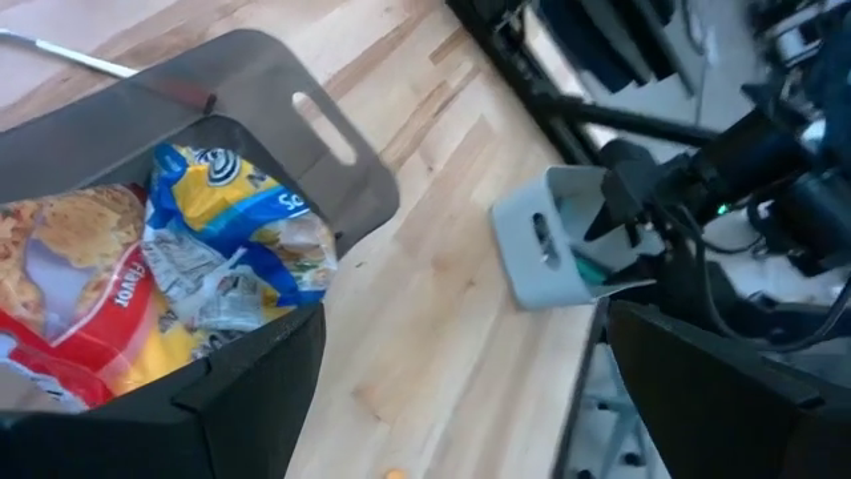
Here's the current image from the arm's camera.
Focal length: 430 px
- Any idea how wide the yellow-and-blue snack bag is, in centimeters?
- That'd be about 8.2 centimeters.
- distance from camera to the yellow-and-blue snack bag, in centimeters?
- Looks like 19.1 centimeters.
